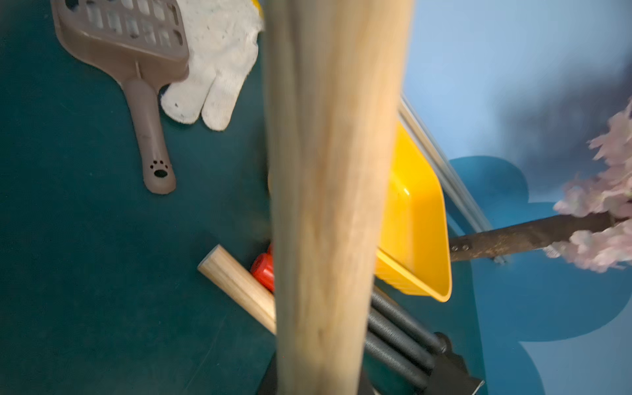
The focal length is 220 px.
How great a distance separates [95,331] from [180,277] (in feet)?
0.173

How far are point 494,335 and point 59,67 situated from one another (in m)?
0.923

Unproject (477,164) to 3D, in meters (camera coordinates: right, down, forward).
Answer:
(0.364, -0.104, 0.484)

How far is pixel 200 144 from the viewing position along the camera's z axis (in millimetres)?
206

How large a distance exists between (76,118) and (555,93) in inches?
23.49

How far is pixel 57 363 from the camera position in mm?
124

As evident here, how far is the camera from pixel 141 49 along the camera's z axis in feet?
0.552

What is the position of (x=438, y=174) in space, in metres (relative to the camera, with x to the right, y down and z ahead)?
(0.264, -0.079, 0.459)

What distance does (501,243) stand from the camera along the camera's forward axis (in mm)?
428

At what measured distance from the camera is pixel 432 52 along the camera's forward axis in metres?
0.341

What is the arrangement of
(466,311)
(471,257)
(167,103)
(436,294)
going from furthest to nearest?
(466,311)
(471,257)
(436,294)
(167,103)

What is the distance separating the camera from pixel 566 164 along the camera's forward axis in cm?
44.2

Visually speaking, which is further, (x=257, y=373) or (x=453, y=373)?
(x=453, y=373)

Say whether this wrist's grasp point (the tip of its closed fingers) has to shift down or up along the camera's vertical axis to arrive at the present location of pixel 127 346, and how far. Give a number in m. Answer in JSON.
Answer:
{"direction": "down", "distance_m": 0.030}

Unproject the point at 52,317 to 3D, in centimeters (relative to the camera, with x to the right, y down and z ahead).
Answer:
(-15.0, 5.5, 12.7)

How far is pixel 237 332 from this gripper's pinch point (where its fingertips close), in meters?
0.125

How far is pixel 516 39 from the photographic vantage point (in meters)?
0.310

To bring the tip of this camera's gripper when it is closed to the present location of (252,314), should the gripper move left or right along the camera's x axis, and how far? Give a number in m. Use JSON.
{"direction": "left", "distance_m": 0.052}

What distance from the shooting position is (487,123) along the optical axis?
41.0 centimetres

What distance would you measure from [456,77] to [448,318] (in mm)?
446

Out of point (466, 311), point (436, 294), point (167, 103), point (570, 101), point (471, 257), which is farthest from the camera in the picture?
point (466, 311)

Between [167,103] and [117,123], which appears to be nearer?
[117,123]

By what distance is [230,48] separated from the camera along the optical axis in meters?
0.244

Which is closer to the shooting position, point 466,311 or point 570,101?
point 570,101

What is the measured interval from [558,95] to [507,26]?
15.0cm

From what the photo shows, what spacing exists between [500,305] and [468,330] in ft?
0.557

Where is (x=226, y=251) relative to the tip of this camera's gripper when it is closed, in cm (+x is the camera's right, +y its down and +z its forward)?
(-7.2, -2.2, 9.2)
